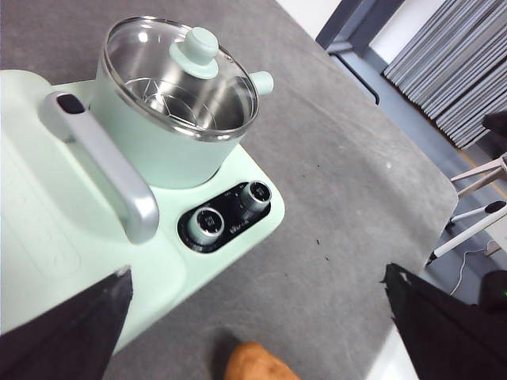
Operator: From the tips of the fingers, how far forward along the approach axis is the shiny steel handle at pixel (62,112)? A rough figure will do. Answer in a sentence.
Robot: Looking down the gripper's axis, the fingertips are behind the shiny steel handle at pixel (62,112) by 0.18 m.
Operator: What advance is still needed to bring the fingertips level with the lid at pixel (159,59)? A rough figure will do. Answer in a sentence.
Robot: The axial distance from the jaws to the lid at pixel (159,59) is 0.33 m.
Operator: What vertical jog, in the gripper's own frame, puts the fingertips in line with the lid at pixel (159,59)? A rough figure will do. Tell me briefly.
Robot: You'd move 0.07 m up.
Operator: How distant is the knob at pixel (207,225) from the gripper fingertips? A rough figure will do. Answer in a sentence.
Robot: From the fingertips, the distance to the knob at pixel (207,225) comes to 0.23 m.
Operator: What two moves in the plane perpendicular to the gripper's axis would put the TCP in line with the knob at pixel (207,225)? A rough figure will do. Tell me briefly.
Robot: You'd move 0.05 m left and 0.08 m down.
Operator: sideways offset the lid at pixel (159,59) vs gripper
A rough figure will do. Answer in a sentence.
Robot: Measured sideways from the fingers, the position of the lid at pixel (159,59) is 0.11 m left.
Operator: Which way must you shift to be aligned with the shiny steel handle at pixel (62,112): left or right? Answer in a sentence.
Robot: To center on the shiny steel handle at pixel (62,112), the arm must translate left.
